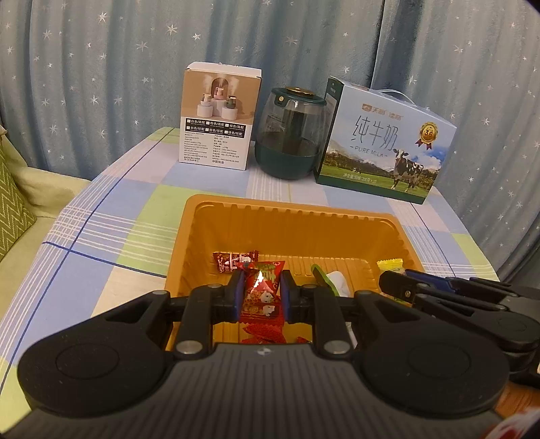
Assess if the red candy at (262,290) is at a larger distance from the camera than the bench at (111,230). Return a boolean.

false

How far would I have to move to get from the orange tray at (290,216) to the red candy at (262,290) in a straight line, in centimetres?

I'd say 16 cm.

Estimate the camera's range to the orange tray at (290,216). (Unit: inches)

Estimated at 12 in.

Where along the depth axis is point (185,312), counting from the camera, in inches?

3 in from the camera.

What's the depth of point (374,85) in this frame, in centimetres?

Estimated at 51 cm.

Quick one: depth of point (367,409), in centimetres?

4 cm, roughly.

